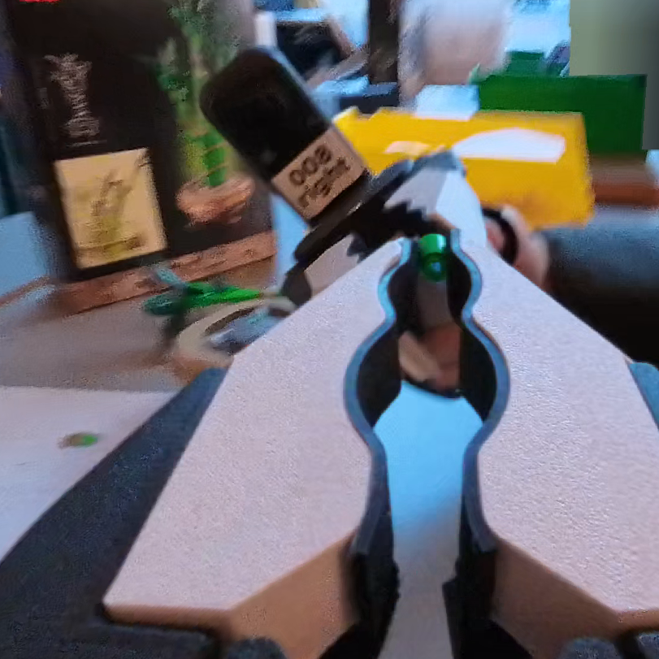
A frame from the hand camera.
Comparing the surface at (x=639, y=404) with the surface at (x=114, y=11), the nearer to the camera is the surface at (x=639, y=404).
Comparing the surface at (x=23, y=119) with the surface at (x=385, y=331), the nearer to the camera is the surface at (x=385, y=331).
Comparing the surface at (x=596, y=360) with the surface at (x=405, y=456), the nearer to the camera is the surface at (x=596, y=360).
